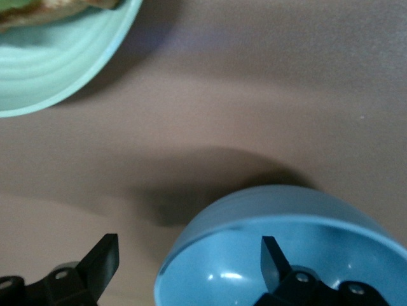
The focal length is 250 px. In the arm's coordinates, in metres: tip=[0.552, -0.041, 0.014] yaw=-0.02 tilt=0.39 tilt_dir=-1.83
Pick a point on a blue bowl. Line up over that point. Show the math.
Blue bowl: pixel (318, 245)
Spot straight below the gripper: (190, 249)
Gap right in the picture: about 0.087 m
Gap up in the picture: about -0.002 m
Picture right, in the arm's axes = (cos(yaw), sin(yaw)) = (cos(-0.02), sin(-0.02)) = (1.000, -0.020)
Picture up, in the arm's axes = (-sin(yaw), cos(yaw)) = (0.020, 1.000)
Move = gap right * picture right + gap up * picture up = 0.087 * (1.000, -0.020) + (-0.002) * (0.020, 1.000) = (0.087, -0.004) m
Goal = tip + move = (0.552, -0.041) + (0.087, -0.004) = (0.639, -0.045) m
Distance to move = sqrt(0.087^2 + (-0.004)^2) = 0.087 m
Already lined up (within 0.02 m)? 0.087 >= 0.02, so no
